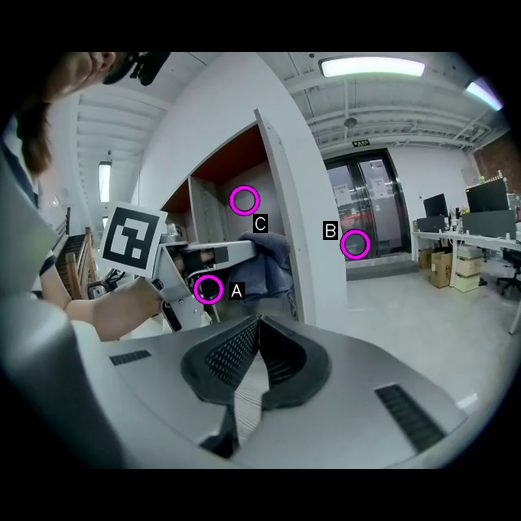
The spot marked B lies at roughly 226cm from the camera.
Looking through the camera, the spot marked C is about 37cm away.
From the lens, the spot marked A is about 19cm away.
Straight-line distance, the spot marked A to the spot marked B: 299cm.
